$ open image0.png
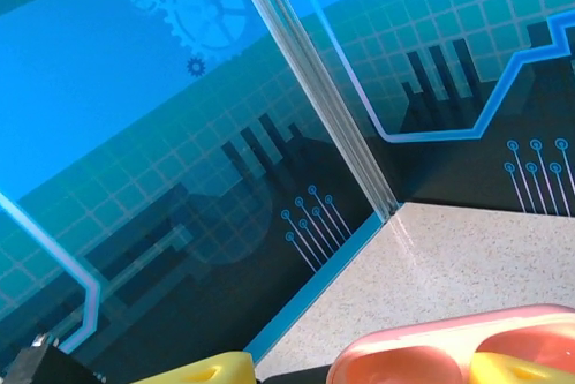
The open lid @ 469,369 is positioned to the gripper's right.
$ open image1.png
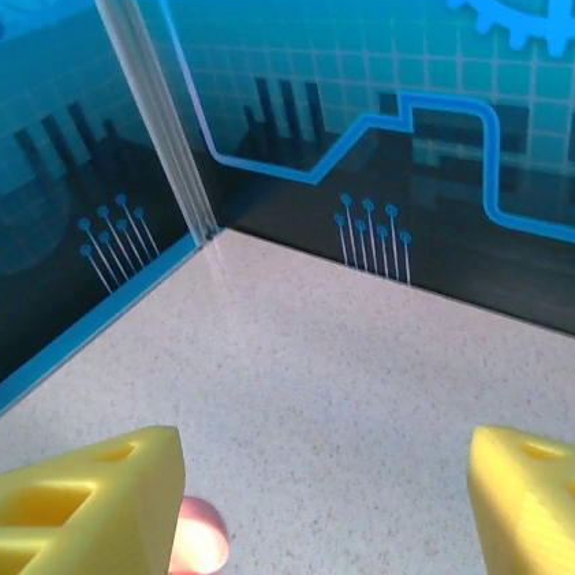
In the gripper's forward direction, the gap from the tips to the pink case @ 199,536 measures 3.1 centimeters.
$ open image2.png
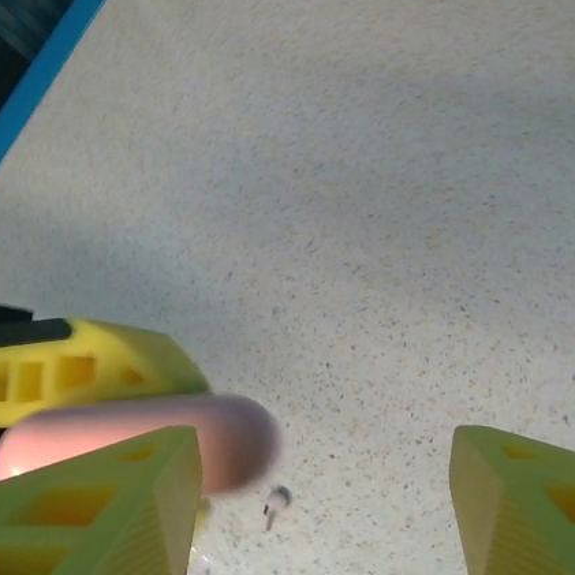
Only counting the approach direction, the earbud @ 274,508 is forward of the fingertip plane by 22.7 centimeters.
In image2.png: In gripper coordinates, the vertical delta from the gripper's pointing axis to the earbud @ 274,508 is 30.5 centimeters down.
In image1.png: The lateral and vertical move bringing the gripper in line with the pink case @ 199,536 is 3.4 centimeters left and 6.7 centimeters down.
